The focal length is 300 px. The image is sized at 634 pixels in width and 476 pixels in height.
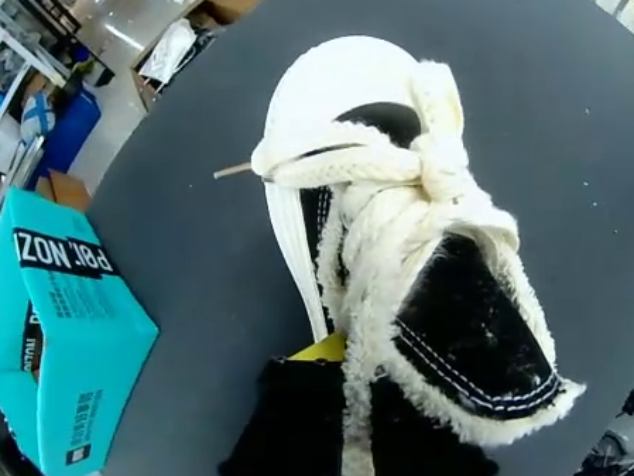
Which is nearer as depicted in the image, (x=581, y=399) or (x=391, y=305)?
(x=391, y=305)

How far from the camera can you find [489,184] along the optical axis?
0.746ft

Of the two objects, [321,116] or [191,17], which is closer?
[321,116]

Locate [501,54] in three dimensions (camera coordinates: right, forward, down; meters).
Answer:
(0.202, 0.241, -0.209)

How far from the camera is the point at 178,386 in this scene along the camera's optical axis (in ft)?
0.87

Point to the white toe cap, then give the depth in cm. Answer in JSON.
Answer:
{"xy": [333, 81], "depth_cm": 10.9}

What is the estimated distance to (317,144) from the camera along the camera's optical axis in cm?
9.6

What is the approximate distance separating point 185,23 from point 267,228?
1.20m

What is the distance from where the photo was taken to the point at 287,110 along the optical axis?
0.370ft

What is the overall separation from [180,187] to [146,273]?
0.10 meters

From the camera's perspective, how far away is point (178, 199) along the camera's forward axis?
297mm

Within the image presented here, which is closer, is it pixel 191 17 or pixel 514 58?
pixel 514 58

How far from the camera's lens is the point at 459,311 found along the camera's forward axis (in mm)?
66

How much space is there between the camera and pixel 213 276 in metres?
0.27

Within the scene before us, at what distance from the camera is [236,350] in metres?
0.26

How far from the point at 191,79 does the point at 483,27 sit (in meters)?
0.38

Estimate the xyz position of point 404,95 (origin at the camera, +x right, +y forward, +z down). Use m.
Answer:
(0.031, 0.098, -0.053)
